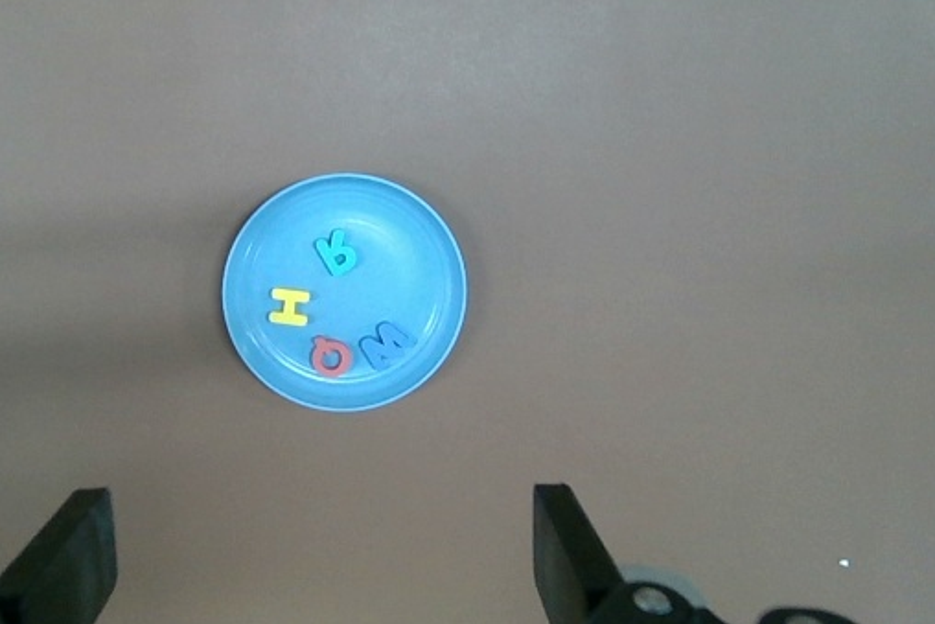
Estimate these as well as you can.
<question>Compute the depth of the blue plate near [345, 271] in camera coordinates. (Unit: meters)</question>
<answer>0.590</answer>
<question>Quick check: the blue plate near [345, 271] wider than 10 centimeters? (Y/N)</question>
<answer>Y</answer>
